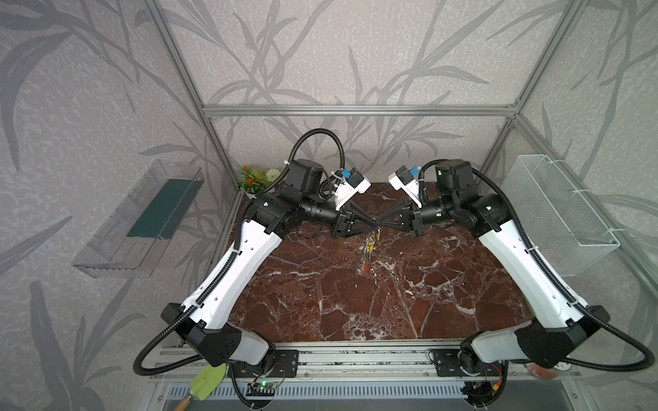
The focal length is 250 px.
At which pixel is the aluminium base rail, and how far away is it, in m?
(376, 368), 0.744 m
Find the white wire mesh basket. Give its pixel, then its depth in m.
(565, 229), 0.630 m
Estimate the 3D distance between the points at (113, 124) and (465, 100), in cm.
109.5
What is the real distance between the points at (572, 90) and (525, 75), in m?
0.175
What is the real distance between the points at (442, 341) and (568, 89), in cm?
87.5
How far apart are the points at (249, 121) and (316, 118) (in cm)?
26.8
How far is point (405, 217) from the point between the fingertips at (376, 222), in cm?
7.0
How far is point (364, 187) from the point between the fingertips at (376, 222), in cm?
10.4
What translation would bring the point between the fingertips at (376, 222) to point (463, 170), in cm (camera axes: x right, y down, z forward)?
15.9, -10.9, -9.5
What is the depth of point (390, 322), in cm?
82.9
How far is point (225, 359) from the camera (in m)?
0.452
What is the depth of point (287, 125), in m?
1.029
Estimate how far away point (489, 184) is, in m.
0.505
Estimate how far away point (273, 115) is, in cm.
100.2
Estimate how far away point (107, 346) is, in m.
0.605
